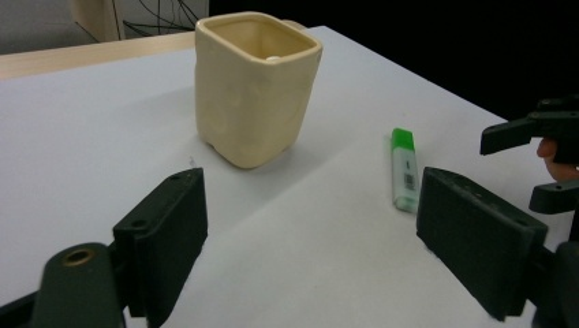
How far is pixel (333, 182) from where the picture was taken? I'd estimate 0.294 m.
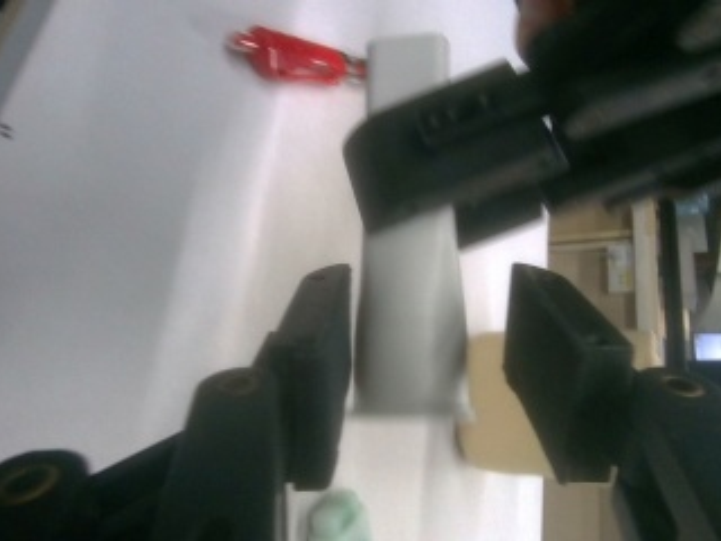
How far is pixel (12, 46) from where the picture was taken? I'd estimate 0.111 m.
